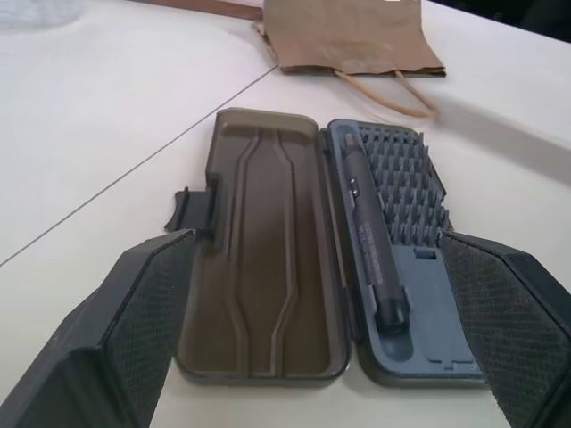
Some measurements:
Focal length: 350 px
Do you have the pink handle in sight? no
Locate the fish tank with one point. I can't find the fish tank in this picture.
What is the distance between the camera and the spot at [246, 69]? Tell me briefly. Around 14 in.
